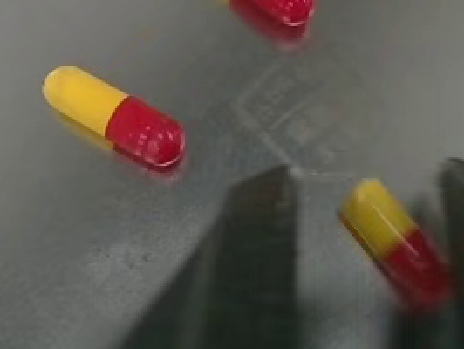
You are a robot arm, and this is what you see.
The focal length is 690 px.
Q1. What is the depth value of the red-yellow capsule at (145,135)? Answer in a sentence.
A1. The red-yellow capsule at (145,135) appears at a camera distance of 104 millimetres.

